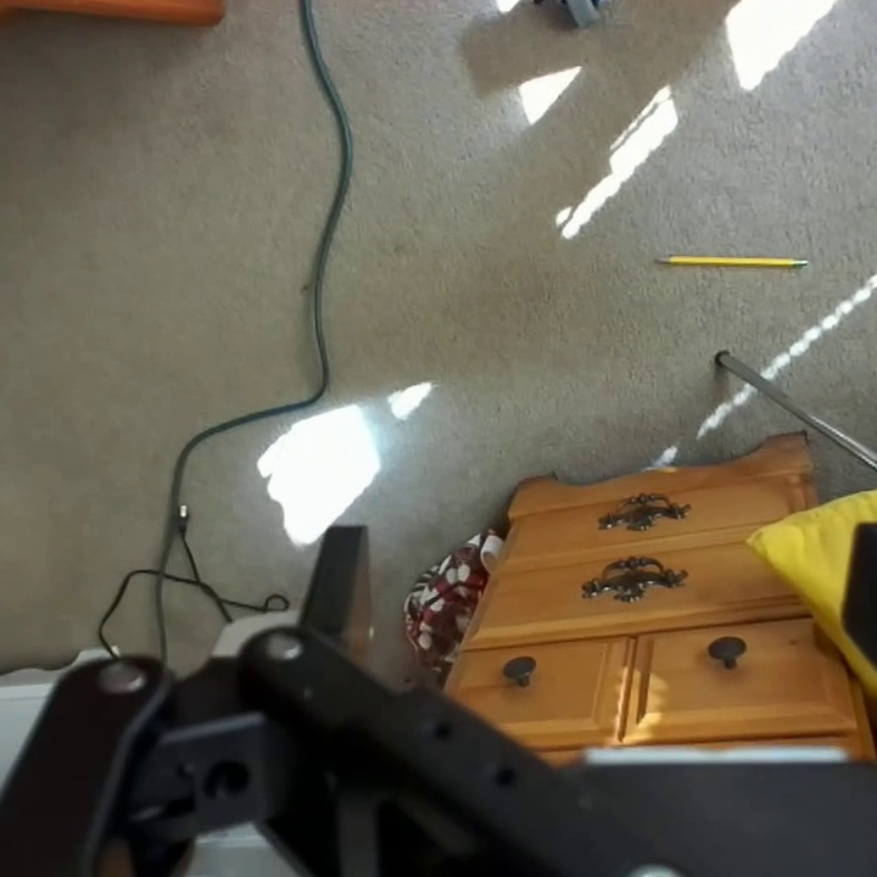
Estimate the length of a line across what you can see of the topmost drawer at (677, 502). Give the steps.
True size ≈ 34.5 cm
Edge pixels: (511, 532), (809, 480)
Size in the image = sqrt((809 - 511)^2 + (532 - 480)^2) = 303 px
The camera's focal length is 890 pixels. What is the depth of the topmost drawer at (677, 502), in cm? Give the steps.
Depth = focal length * true size / size in the image = 890 * 34.5 / 303 = 101.3 cm
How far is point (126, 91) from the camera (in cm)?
119.1
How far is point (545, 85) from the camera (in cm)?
101.7
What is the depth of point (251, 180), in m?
1.181
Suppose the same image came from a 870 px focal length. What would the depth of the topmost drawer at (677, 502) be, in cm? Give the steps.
Depth = focal length * true size / size in the image = 870 * 34.5 / 303 = 99.1 cm
